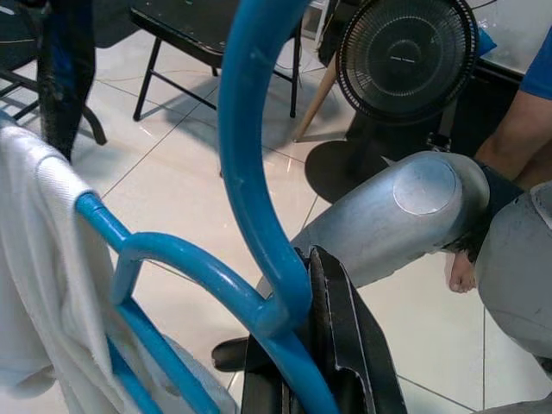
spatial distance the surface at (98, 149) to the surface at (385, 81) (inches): 32.2
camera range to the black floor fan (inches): 33.4
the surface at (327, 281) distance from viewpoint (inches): 3.3
